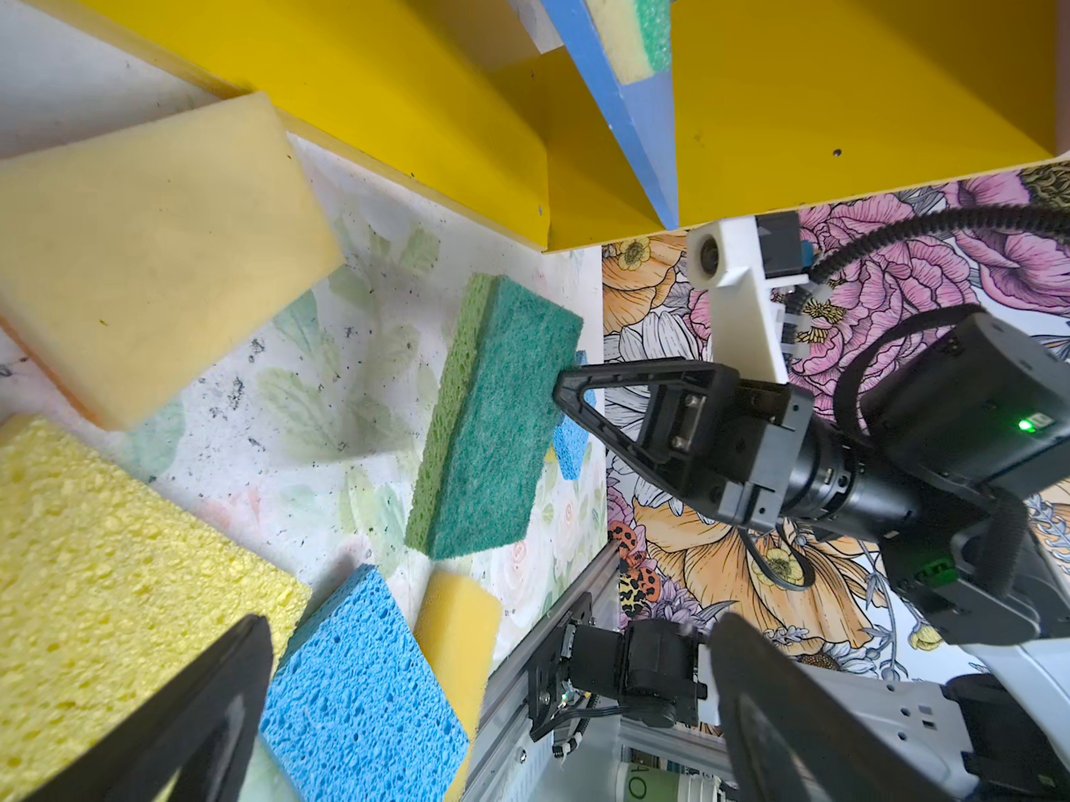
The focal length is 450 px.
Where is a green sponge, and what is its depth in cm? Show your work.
Location: (494, 421)
Edge pixels: (461, 555), (527, 290)
Size in pixels = sqrt((527 - 461)**2 + (555 - 290)**2) = 273 px
Real size ~ 11.5 cm
Depth = focal length * real size / size in pixels = 450 * 11.5 / 273 = 19.0 cm
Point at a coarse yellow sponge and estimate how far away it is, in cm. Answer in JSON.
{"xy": [52, 588], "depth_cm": 12.5}
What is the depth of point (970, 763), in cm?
34.0
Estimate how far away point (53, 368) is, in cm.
12.7
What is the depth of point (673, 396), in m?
0.234
